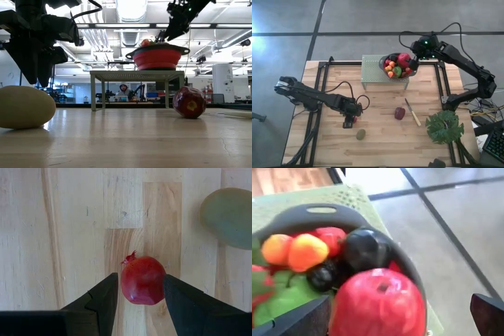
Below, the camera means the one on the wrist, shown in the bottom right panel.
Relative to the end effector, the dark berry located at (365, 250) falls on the left.
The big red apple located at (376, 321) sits 4 cm from the gripper's fingertips.
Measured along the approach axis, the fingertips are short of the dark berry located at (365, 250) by 9 cm.
